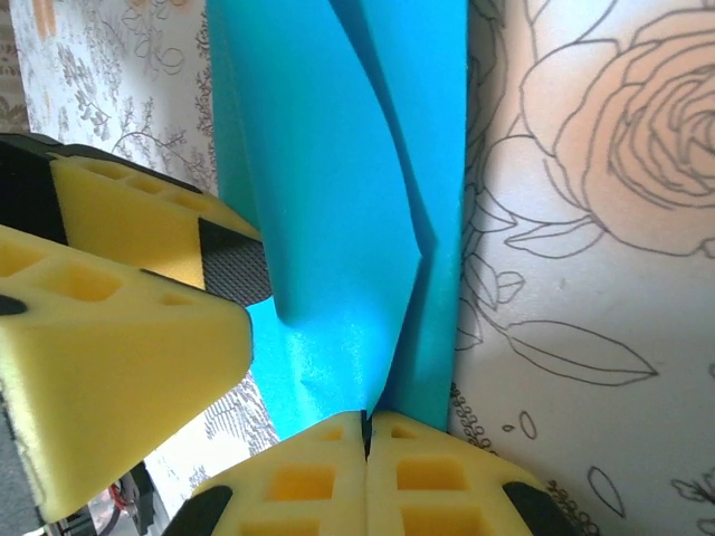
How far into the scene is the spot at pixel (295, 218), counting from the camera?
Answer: The camera depth at the spot at pixel (295, 218) is 9.1 cm.
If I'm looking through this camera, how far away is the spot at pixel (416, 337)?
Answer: The picture puts the spot at pixel (416, 337) at a depth of 7.8 cm.
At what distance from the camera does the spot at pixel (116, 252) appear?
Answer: In this image, the depth of the spot at pixel (116, 252) is roughly 11.6 cm.
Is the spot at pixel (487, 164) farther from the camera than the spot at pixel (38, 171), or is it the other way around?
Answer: In terms of distance to the camera, between the spot at pixel (487, 164) and the spot at pixel (38, 171) the larger belongs to the spot at pixel (38, 171).
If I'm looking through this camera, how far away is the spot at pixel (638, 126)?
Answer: Along the camera's viewing axis, the spot at pixel (638, 126) is 5.1 cm out.
